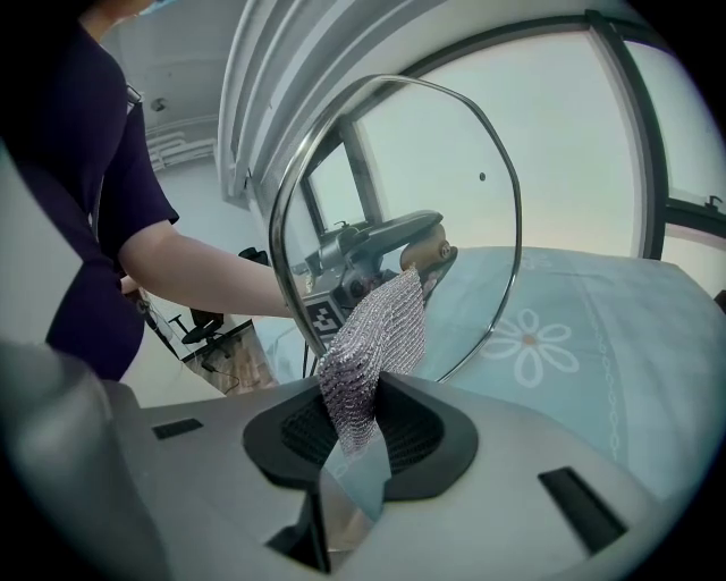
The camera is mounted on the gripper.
Question: The spot at 475,262 is how far from the lid seen at 454,170, in centimeters? Leave out the unit.
Answer: 68.1

Question: Could you work out the distance between the spot at 413,245 and the spot at 247,382, in centimeters? Leave out the unit.
Answer: 183.4

Question: distance camera the lid seen at 454,170
Measure in centimeters. Leave out the unit.
Answer: 78.6

Question: What's the distance to the spot at 413,245 from the camera position, in centimeters? Leave out the unit.
Answer: 17.5

Question: Find the difference in distance from the camera, the spot at 263,142 versus the spot at 475,262. Measure in centimeters. Leave out the unit.
Answer: 74.2

Question: 200 centimetres — is the spot at 247,382 closer than that to the camera?
Answer: yes

